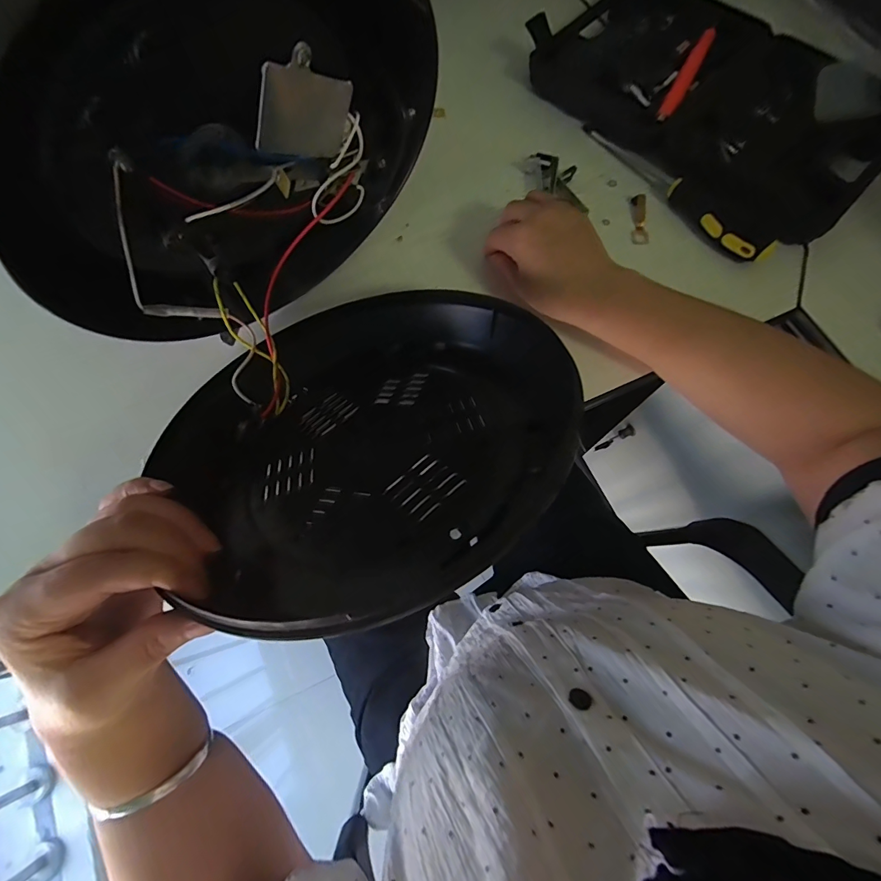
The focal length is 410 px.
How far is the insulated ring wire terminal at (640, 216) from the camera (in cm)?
38.8
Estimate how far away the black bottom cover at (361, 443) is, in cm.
26.1
